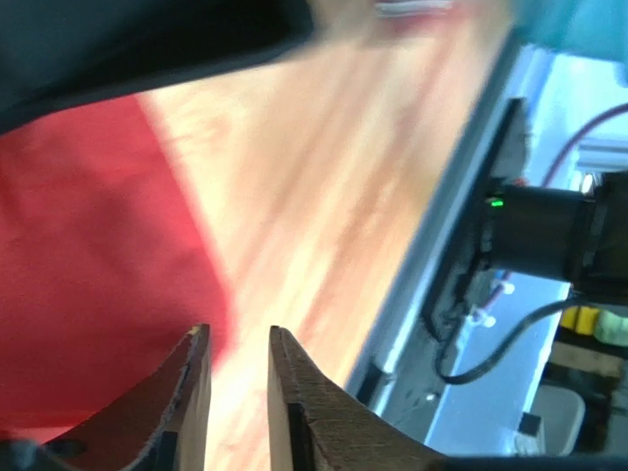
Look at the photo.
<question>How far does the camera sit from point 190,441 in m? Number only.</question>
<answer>0.082</answer>
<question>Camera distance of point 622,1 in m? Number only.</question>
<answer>0.359</answer>
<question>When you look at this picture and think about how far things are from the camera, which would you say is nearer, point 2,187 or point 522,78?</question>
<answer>point 2,187</answer>
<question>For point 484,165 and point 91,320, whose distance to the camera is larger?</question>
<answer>point 484,165</answer>
